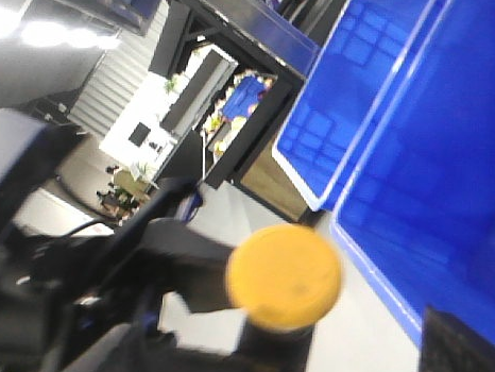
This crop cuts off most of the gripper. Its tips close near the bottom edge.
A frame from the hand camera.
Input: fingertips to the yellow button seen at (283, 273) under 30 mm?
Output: No
